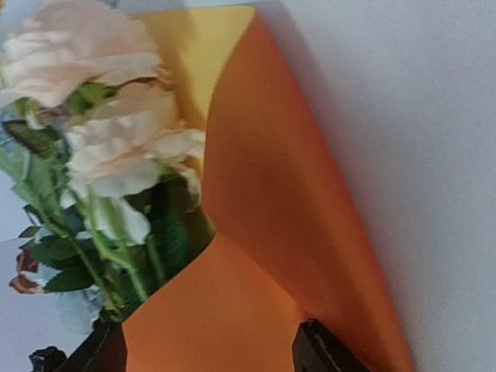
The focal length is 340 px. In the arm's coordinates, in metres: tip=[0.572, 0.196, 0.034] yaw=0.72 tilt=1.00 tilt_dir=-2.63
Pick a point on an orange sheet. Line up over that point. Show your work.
Orange sheet: pixel (289, 258)
Going straight down, the gripper lands at: (284, 303)
Gap right in the picture ≈ 0.003 m
Gap up in the picture ≈ 0.021 m
Picture right, in the arm's axes = (cos(yaw), sin(yaw)) = (cos(0.72), sin(0.72)) = (0.752, 0.659)
Picture up, in the arm's axes = (-sin(yaw), cos(yaw)) = (-0.659, 0.752)
Move = gap right × picture right + gap up × picture up = 0.003 × (0.752, 0.659) + 0.021 × (-0.659, 0.752) = (-0.012, 0.018) m
New position = tip + move = (0.572, 0.196) + (-0.012, 0.018) = (0.560, 0.214) m
Length of the move = √((-0.012)² + 0.018²) = 0.022 m
Lined up to begin with (within 0.02 m)? 0.022 ≥ 0.02, so no
